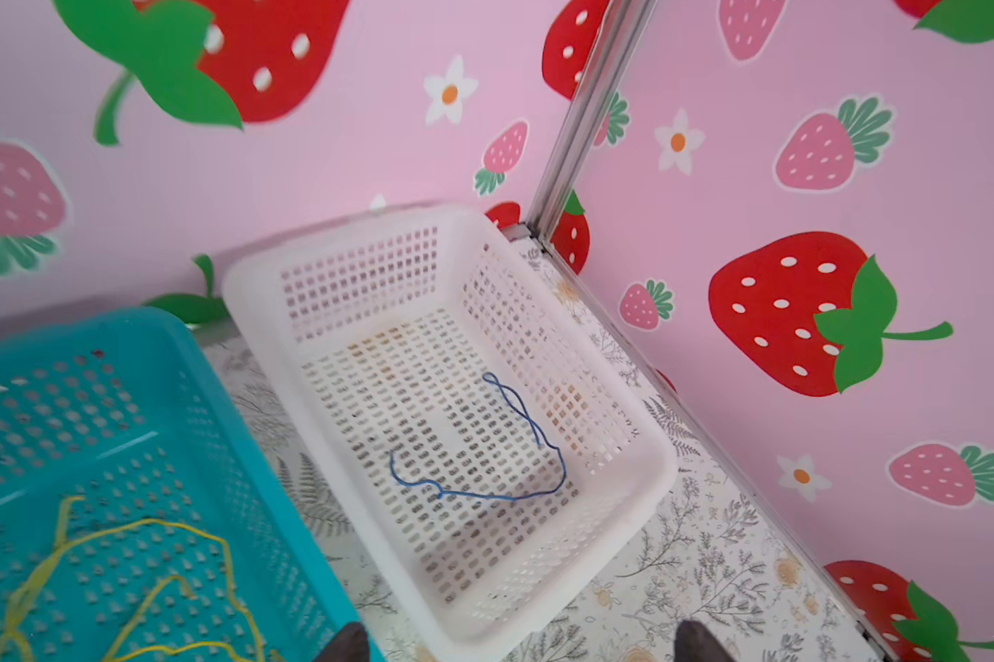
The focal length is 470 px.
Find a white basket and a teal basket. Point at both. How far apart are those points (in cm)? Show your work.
White basket: at (393, 304), depth ~ 51.6 cm
Teal basket: at (93, 410), depth ~ 35.0 cm
Gap across the image ~ 20.0 cm
Depth gap = 51.6 - 35.0 = 16.6 cm
Distance = sqrt(gap across the image**2 + depth gap**2) = sqrt(20.0**2 + 16.6**2) = 26.0 cm
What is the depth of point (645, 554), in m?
0.486
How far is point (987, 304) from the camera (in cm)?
38.7
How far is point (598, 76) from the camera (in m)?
0.553
